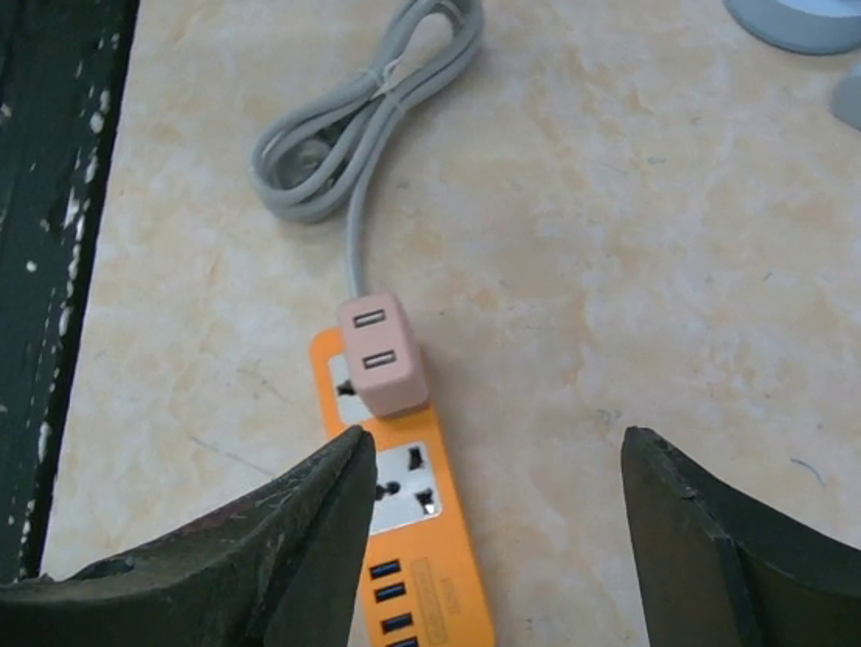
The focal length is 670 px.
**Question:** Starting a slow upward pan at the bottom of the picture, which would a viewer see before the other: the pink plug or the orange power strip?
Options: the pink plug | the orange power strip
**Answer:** the orange power strip

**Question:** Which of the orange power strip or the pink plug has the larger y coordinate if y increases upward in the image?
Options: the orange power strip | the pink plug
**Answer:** the pink plug

